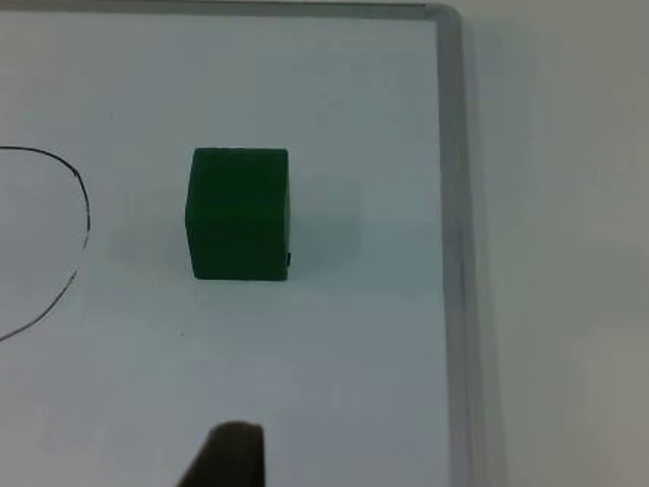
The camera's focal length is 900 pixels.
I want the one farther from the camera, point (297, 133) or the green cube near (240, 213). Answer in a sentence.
Point (297, 133) is further away.
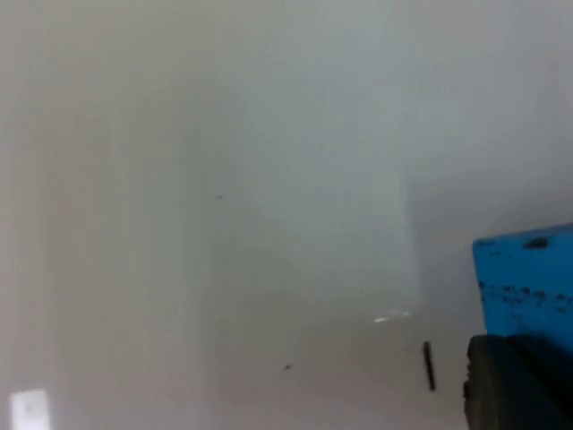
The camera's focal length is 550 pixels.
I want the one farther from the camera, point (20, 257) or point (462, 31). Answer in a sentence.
Point (462, 31) is further away.
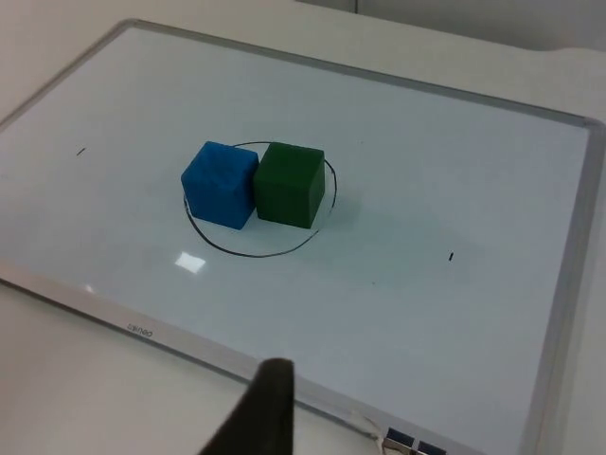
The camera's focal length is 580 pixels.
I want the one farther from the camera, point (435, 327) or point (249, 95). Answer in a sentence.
Point (249, 95) is further away.
